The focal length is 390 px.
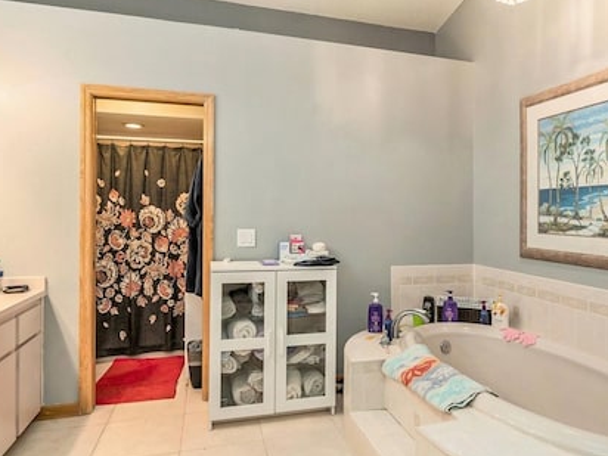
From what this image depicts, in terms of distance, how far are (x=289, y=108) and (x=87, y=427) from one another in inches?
91.1

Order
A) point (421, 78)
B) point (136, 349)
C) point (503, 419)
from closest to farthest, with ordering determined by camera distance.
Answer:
point (503, 419) < point (421, 78) < point (136, 349)

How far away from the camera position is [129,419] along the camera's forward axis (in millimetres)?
2533

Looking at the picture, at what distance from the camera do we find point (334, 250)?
2.79m

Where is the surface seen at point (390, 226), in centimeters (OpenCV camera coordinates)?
(65, -2, 287)

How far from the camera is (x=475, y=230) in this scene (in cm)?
292

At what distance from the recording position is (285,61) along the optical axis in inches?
105

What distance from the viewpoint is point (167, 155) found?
148 inches

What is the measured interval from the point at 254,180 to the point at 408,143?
3.86 ft

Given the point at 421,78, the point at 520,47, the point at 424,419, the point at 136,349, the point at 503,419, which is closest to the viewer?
the point at 503,419

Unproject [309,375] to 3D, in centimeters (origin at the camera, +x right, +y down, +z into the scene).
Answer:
(5, 93, 254)

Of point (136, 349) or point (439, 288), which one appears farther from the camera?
point (136, 349)

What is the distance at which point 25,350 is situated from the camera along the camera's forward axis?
2293 mm

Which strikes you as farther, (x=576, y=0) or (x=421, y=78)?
(x=421, y=78)

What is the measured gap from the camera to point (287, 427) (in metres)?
2.41

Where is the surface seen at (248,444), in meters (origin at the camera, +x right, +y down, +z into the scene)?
(-0.29, 1.19, 2.25)

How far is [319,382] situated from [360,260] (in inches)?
34.0

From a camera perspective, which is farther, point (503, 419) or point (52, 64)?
point (52, 64)

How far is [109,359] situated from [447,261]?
300 cm

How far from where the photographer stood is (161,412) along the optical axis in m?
2.63

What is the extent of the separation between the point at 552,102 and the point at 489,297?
137cm

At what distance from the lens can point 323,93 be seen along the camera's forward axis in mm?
2720

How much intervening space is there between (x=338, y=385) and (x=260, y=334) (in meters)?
0.80
